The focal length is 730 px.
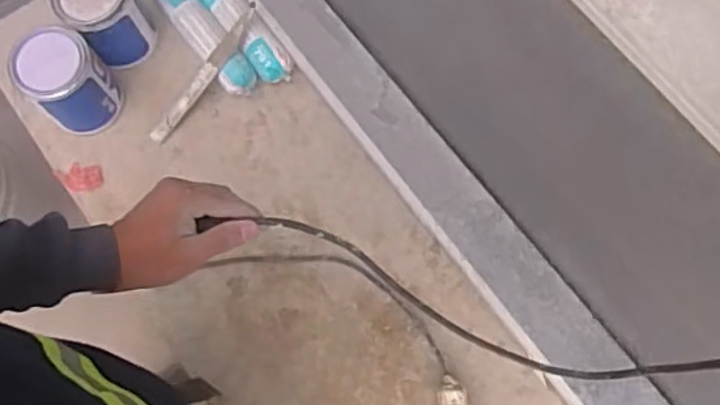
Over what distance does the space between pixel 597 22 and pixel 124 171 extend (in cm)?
70.7

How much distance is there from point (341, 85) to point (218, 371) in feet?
1.35

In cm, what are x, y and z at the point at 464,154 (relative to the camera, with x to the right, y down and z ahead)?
(13.4, -6.1, 92.6)

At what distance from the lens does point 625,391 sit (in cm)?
83.3

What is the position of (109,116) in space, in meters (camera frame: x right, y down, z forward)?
(-0.350, -0.119, 1.032)

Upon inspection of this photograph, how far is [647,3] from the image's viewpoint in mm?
584

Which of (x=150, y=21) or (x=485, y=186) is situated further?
(x=150, y=21)

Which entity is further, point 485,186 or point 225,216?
point 485,186

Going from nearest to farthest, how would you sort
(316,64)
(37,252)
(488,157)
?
1. (37,252)
2. (488,157)
3. (316,64)

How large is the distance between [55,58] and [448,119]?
50.8cm

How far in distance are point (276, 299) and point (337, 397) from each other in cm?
14.7

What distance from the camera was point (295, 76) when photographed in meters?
1.01

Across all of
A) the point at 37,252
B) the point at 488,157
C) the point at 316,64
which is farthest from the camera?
the point at 316,64

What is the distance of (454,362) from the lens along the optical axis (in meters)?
0.91

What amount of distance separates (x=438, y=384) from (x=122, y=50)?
24.98 inches

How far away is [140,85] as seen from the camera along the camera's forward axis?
105.0 cm

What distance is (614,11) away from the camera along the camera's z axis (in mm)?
583

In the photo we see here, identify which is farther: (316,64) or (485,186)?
(316,64)

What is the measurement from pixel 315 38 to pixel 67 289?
562mm

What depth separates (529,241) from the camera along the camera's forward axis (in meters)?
0.89

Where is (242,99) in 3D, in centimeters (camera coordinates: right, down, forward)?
(-16.3, -14.3, 102.3)

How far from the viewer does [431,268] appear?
3.057 feet

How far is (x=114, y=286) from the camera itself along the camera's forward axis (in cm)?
57.0
